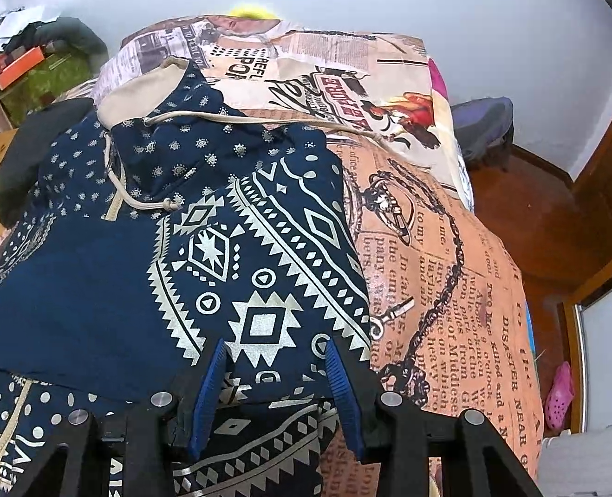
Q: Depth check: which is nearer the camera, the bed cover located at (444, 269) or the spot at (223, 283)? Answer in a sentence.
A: It's the spot at (223, 283).
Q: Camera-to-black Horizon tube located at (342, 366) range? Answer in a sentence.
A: I can't see the black Horizon tube here.
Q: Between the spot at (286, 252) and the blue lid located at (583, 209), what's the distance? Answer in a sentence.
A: I don't see any blue lid in this image.
